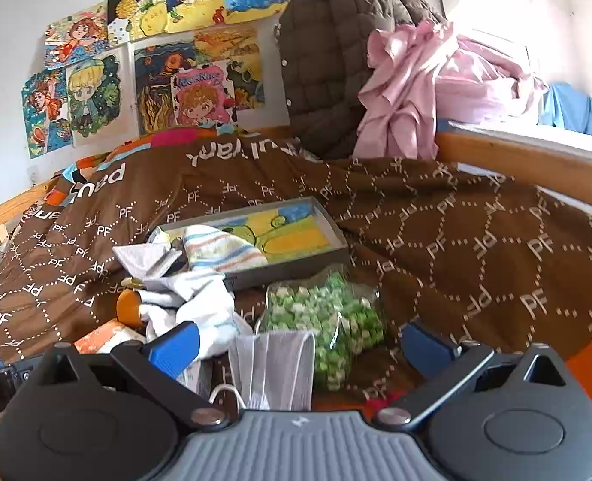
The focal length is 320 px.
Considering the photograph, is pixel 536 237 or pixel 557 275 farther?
pixel 536 237

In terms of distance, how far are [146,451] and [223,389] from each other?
225 mm

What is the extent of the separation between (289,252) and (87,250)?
0.450 m

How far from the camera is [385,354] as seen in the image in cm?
32.0

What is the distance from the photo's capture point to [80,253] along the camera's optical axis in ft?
1.907

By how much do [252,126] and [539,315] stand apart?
1228 mm

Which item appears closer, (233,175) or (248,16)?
(233,175)

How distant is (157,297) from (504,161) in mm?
554

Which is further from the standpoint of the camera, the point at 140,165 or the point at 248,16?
the point at 248,16

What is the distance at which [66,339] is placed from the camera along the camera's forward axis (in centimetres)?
37.1

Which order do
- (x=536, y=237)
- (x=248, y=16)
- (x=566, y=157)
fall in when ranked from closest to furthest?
(x=536, y=237) < (x=566, y=157) < (x=248, y=16)

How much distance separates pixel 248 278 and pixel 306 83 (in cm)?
71.8

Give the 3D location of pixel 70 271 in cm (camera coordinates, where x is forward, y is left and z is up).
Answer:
(51.9, 45.4, -6.0)

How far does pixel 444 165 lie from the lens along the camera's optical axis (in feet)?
1.588

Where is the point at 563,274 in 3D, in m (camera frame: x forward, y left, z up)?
(0.239, -0.275, -0.034)

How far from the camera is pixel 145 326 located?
14.38 inches

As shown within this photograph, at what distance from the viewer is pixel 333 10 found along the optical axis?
29.63 inches

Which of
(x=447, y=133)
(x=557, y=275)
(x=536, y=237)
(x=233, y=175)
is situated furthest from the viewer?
(x=233, y=175)

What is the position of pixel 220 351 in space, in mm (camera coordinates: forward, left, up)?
(346, 88, -128)

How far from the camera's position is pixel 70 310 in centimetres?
42.1

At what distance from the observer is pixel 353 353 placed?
328 millimetres

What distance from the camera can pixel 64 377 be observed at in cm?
6.7

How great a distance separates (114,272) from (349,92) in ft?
2.358
